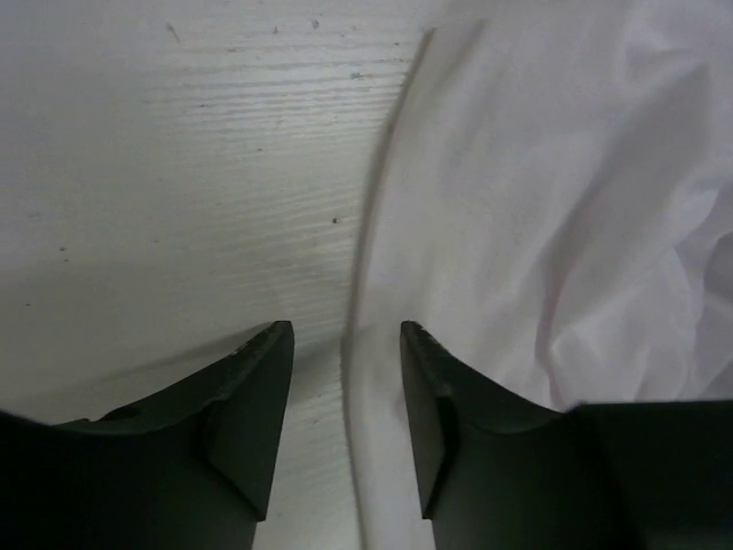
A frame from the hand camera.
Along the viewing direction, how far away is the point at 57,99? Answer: about 11.8 cm
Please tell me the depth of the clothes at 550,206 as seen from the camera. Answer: about 19.1 cm
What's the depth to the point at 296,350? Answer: about 15.6 cm
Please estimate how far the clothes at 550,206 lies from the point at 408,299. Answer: about 7.7 cm
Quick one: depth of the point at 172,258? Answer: about 13.5 cm
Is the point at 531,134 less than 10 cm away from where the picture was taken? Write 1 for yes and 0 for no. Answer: 0
